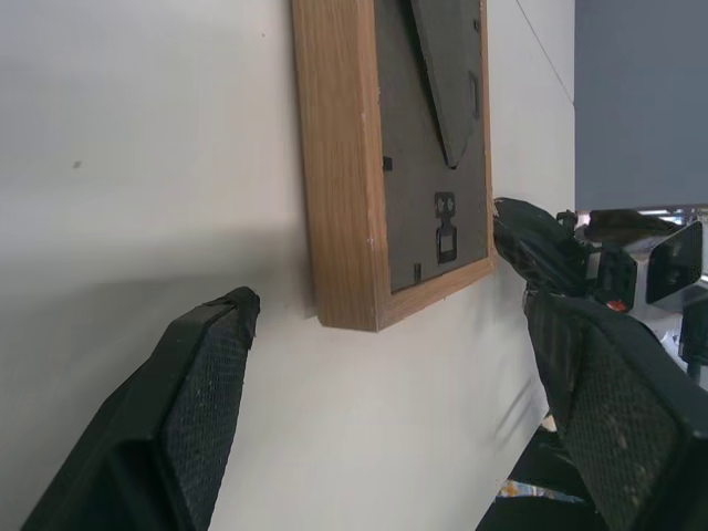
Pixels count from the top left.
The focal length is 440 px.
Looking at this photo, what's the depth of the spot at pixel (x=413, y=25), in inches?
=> It's roughly 5.6 in from the lens.
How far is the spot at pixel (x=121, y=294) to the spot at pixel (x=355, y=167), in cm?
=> Around 6.5 cm.
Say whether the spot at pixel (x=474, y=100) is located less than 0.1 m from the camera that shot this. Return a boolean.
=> False
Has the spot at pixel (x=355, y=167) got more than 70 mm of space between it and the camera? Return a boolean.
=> True
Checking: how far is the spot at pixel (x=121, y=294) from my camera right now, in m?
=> Looks like 0.089 m.
